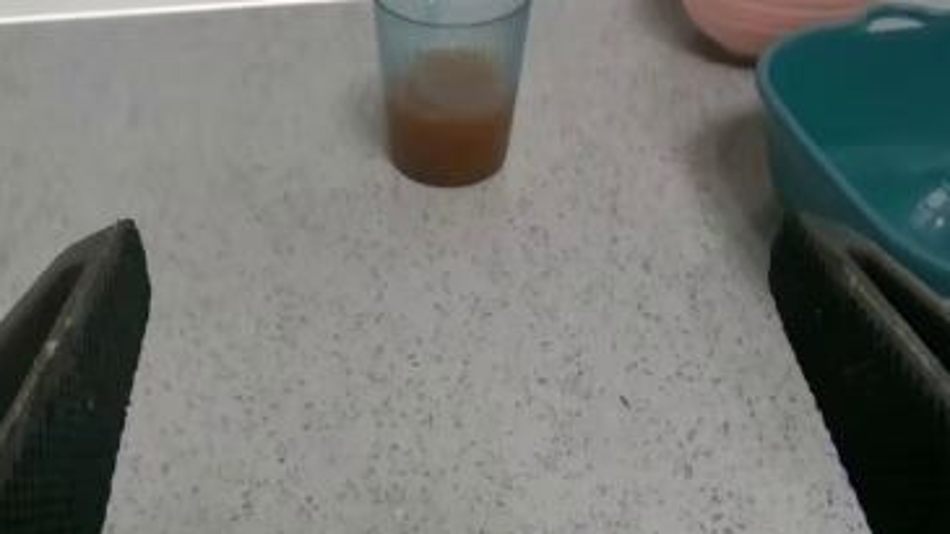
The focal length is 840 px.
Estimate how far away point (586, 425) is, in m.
0.37
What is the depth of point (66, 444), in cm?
9.0
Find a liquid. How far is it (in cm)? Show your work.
Pixel: (451, 97)
Endpoints: (389, 118), (511, 118)
Size in the image = 511 - 389 = 122 px
Real size ~ 6.8 cm
Depth = focal length * real size / size in the image = 840 * 6.8 / 122 = 46.8 cm
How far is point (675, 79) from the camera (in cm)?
57.3
